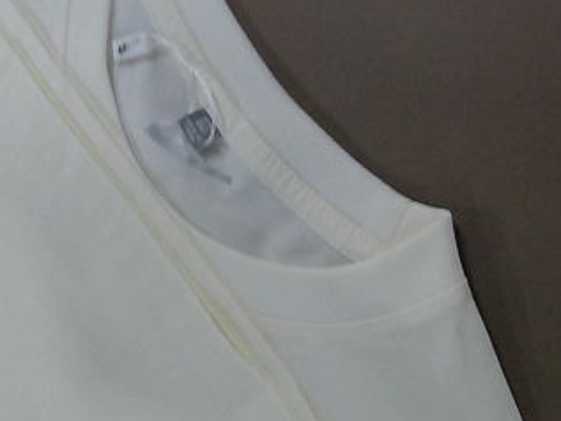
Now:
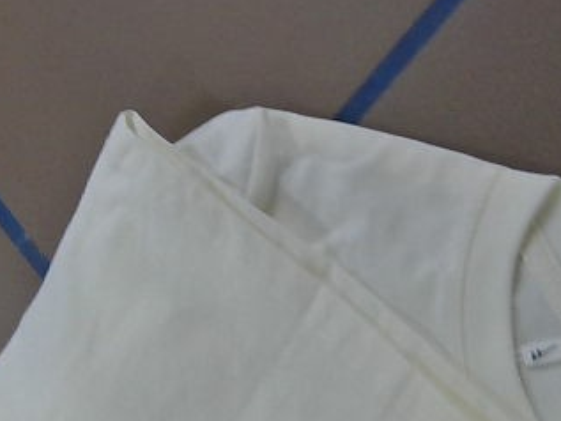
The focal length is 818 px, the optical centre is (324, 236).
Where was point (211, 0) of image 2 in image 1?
out of view
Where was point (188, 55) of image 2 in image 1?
out of view
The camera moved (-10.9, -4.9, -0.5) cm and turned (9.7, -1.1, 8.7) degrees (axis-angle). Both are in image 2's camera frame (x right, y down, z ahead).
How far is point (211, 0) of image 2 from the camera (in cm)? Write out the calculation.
Same point in image 1: out of view, so can't triangulate
Depth ≈ 37.9 cm
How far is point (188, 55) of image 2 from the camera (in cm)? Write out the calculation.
Same point in image 1: out of view, so can't triangulate
Depth ≈ 38.2 cm
